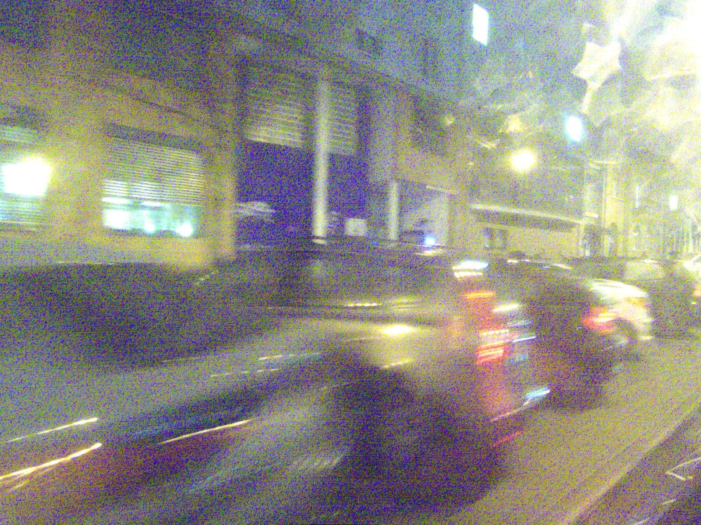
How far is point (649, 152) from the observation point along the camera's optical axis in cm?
3364

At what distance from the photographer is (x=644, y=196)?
35585mm

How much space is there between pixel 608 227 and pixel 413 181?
17477mm

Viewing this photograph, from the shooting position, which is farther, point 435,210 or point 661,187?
point 661,187

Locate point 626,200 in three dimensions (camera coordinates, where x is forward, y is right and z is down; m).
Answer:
(33.91, 20.93, -4.51)

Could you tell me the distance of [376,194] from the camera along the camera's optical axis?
2176 cm

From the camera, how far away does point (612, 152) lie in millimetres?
31488

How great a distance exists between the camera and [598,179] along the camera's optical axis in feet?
101

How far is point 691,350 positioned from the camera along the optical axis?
738cm

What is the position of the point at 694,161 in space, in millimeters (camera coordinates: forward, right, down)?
(48039, 36708, -10379)

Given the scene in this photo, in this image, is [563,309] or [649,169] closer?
[563,309]

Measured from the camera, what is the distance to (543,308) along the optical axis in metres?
4.70

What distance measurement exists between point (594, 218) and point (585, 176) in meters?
5.25

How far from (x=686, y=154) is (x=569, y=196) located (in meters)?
26.3

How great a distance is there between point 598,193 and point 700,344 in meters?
26.1

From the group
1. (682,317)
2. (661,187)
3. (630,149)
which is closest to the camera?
(682,317)

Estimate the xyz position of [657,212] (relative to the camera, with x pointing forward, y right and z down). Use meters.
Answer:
(34.87, 23.86, -3.73)

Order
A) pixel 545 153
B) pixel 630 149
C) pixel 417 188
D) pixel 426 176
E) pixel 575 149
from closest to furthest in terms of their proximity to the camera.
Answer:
pixel 426 176 < pixel 417 188 < pixel 545 153 < pixel 575 149 < pixel 630 149

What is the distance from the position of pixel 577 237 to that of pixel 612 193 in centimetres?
646

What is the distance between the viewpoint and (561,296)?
4748mm

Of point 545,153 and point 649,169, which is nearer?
point 545,153

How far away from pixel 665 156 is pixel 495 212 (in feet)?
97.1

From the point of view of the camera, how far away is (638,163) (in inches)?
1338
